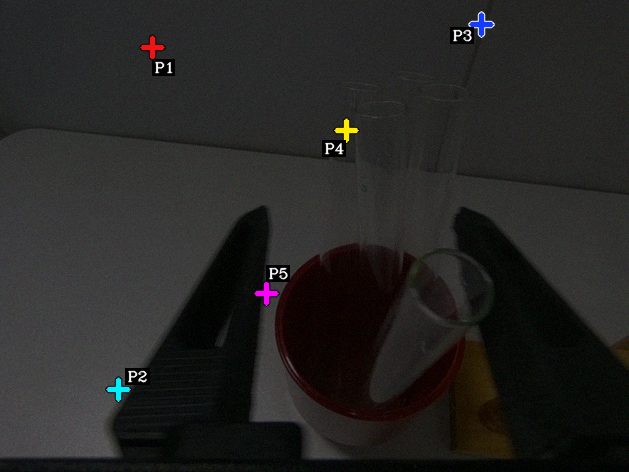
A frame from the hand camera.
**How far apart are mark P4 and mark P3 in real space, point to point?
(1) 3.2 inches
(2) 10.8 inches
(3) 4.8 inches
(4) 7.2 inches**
(3)

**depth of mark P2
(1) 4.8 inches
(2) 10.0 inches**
(2)

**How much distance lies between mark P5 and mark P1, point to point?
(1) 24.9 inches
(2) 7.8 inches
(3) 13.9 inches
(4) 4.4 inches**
(2)

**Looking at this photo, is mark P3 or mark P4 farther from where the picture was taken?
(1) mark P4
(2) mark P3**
(1)

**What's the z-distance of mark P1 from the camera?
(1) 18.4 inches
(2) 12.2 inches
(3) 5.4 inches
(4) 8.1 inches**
(2)

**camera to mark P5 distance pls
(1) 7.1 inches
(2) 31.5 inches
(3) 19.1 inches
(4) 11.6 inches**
(4)

